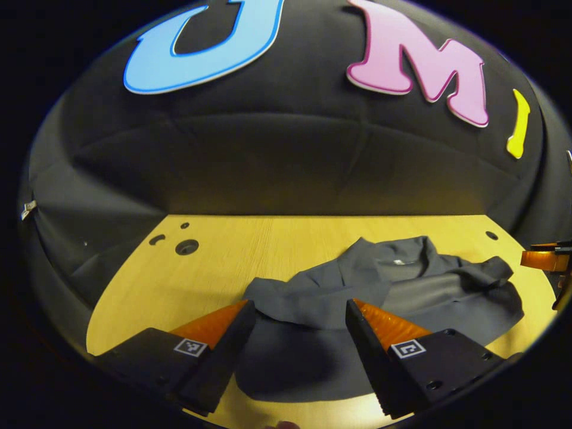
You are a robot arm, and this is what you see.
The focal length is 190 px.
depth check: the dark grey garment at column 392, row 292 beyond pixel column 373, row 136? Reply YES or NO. NO
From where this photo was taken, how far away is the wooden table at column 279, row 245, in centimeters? 37.5
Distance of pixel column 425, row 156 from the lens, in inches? 11.6
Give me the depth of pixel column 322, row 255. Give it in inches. 13.6
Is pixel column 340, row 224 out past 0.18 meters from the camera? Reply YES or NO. YES
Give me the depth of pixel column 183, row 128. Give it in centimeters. 27.4
